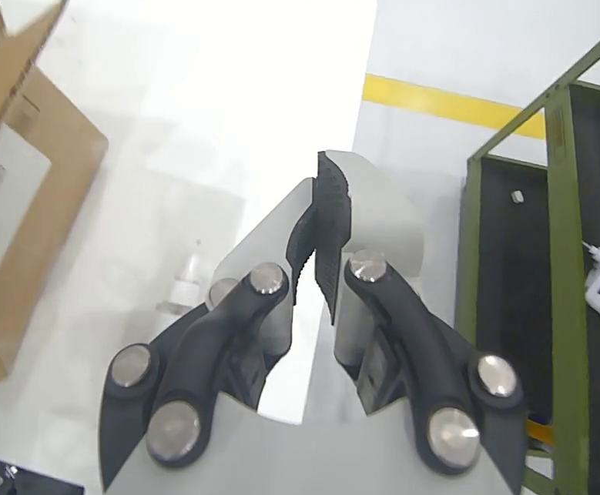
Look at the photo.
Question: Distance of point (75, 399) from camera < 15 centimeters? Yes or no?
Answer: no

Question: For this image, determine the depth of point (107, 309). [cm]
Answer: 35.3 centimeters

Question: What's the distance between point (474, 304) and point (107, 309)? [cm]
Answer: 72.9 centimeters

